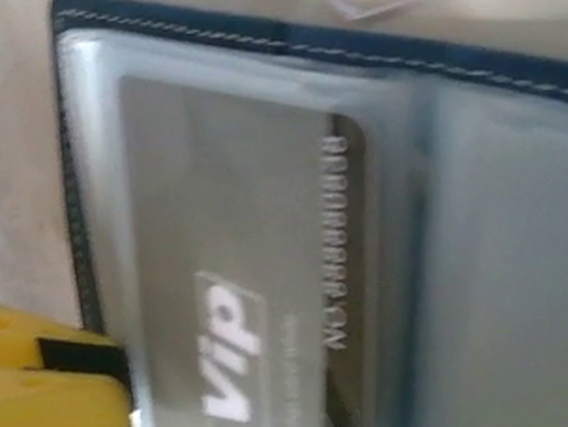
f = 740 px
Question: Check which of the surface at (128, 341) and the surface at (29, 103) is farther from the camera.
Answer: The surface at (29, 103)

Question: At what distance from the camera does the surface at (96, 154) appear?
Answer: 12.6 cm

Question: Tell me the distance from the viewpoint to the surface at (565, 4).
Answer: 7.6 cm

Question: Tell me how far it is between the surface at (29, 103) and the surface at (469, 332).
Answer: 11.8 cm

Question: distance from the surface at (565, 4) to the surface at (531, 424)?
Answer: 4.6 cm

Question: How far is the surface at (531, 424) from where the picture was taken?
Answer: 7.9 cm

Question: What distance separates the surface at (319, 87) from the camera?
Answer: 8.8 cm

